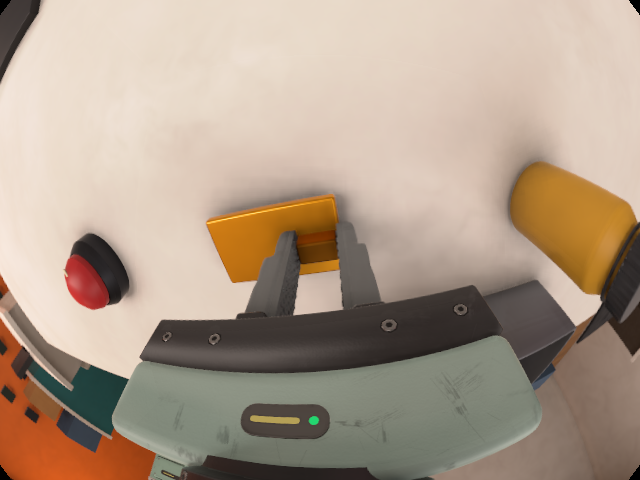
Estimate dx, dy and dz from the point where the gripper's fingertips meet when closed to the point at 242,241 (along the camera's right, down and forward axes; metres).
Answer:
(-0.052, 0.001, 0.002)

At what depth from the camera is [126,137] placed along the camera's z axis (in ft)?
0.430

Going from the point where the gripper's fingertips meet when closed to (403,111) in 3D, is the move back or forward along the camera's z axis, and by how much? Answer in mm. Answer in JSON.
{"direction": "back", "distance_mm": 25}

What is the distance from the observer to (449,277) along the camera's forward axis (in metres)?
0.191

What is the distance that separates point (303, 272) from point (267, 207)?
53 mm

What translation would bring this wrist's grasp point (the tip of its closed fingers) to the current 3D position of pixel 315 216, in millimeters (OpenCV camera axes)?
(-2, -14, -7)

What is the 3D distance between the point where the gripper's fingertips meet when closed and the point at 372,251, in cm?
5.0

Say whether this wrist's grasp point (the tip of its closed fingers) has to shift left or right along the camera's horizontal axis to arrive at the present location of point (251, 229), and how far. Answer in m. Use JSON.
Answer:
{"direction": "left", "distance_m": 0.044}

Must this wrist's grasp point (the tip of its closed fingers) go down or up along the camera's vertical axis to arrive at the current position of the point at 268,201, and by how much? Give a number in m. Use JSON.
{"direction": "up", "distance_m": 0.027}

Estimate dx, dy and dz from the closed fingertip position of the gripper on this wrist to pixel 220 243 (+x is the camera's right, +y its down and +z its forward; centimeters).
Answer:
(-6.9, 0.3, 0.4)

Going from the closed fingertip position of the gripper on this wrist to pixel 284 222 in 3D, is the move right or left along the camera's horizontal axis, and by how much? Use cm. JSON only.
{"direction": "left", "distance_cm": 2.1}

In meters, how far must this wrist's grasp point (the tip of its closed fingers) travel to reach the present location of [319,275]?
0.048

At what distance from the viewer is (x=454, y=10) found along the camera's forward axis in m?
0.085

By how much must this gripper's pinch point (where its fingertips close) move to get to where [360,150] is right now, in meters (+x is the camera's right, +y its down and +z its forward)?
(0.027, -0.057, -0.011)

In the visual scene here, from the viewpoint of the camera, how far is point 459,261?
0.598ft

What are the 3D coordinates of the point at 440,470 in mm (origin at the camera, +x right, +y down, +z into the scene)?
(22, 42, 24)

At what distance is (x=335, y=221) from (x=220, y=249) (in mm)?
84

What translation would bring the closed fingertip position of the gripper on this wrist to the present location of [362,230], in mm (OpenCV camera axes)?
(32, -7, 17)

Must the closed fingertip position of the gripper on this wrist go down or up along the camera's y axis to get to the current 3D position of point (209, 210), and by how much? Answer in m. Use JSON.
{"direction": "up", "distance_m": 0.022}
